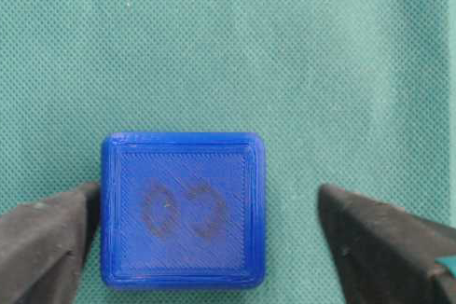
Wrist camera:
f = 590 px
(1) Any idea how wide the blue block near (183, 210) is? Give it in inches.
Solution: For the blue block near (183, 210), the width is 1.5 inches.
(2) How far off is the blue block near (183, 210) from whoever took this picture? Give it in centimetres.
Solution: The estimated depth of the blue block near (183, 210) from the camera is 14.0 centimetres.
